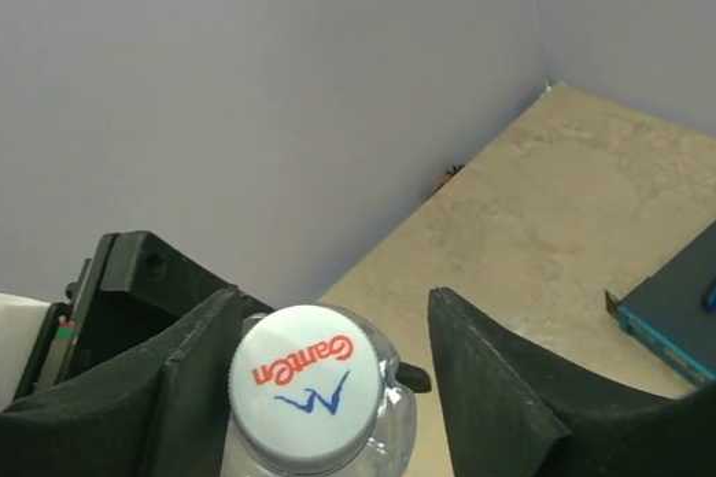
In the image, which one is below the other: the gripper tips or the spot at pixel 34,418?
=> The spot at pixel 34,418
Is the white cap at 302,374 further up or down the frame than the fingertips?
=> Down
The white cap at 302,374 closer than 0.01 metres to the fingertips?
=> Nope
